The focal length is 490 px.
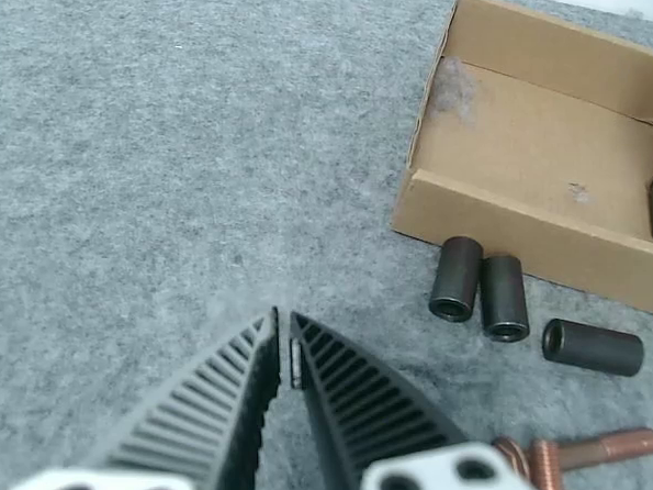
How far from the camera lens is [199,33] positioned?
0.273m

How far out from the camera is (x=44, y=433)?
0.540 feet

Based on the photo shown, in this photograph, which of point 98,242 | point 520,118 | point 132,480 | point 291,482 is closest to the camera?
point 132,480

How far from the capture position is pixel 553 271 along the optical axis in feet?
0.677

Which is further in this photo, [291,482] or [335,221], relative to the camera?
[335,221]

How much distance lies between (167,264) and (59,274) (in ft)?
0.131

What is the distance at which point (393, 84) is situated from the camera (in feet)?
0.866

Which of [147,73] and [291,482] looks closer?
[291,482]

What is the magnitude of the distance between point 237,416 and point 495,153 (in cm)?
19.5

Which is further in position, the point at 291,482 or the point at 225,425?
the point at 291,482

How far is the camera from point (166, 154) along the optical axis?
0.228 m

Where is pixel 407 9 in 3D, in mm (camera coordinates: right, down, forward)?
(49, -142, 299)

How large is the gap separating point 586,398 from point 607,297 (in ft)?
0.154

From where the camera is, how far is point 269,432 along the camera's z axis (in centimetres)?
17.0

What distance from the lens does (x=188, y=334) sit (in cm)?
18.5

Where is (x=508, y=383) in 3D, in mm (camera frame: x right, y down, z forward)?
(69, 52, 186)

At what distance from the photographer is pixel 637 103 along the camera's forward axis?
0.266 meters

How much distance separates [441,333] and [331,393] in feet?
0.337

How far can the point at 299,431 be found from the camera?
171 mm

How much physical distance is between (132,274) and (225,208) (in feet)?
0.153

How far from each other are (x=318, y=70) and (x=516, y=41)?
0.356 feet

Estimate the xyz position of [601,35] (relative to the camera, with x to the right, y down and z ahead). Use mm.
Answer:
(142, -107, 253)

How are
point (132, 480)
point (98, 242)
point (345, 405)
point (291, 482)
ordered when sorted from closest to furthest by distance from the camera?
point (132, 480), point (345, 405), point (291, 482), point (98, 242)
